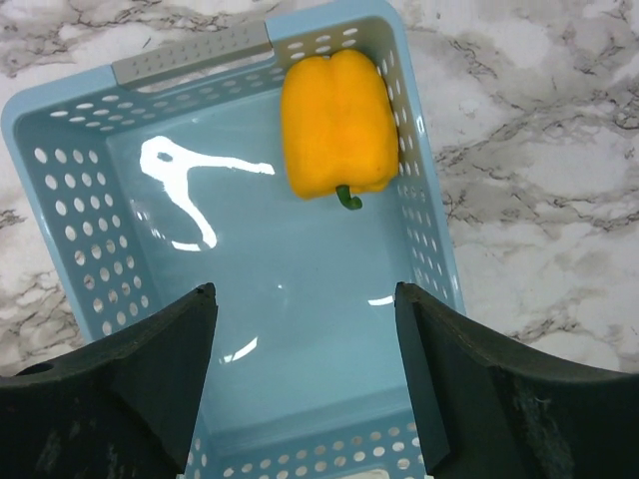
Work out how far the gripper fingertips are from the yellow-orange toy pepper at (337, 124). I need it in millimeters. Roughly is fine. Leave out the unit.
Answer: 106
